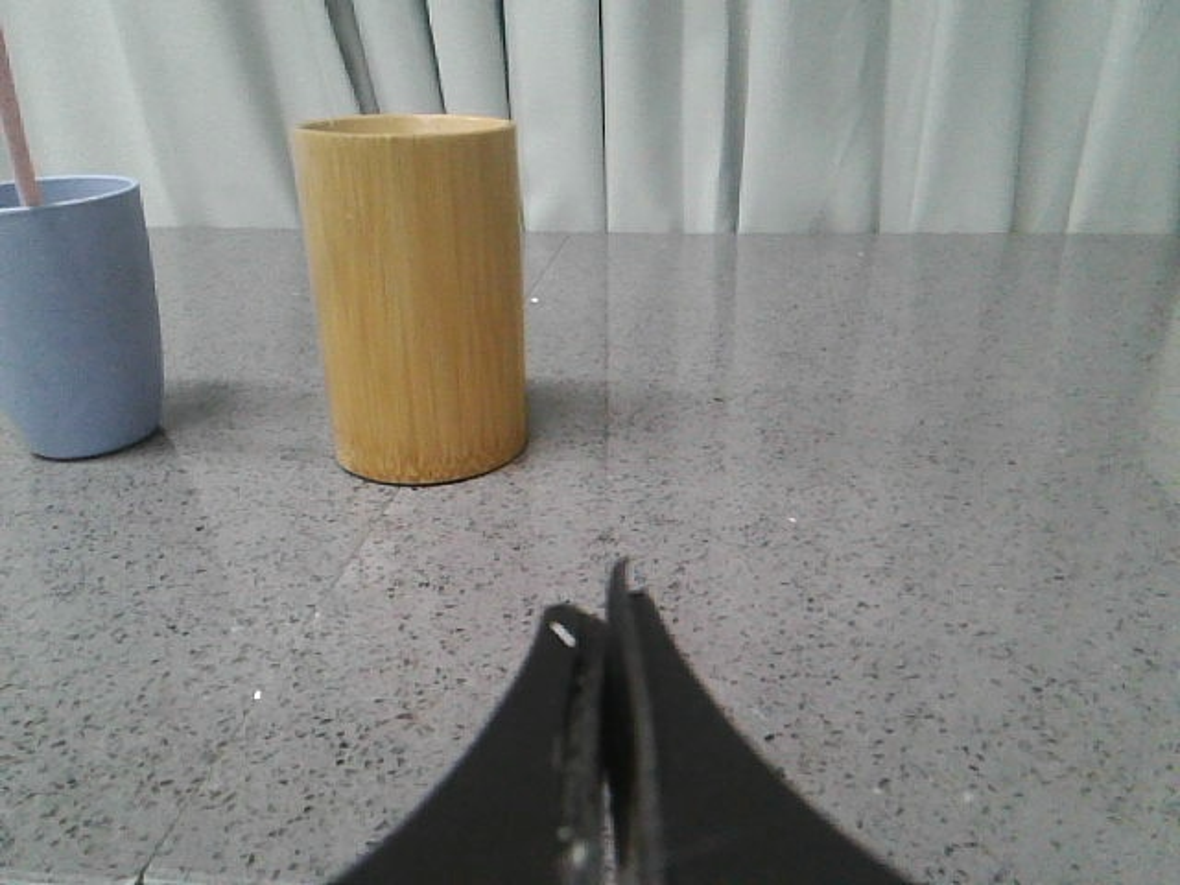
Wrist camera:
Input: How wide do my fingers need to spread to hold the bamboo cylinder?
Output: ~76 mm
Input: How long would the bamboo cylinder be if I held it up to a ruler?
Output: ~149 mm
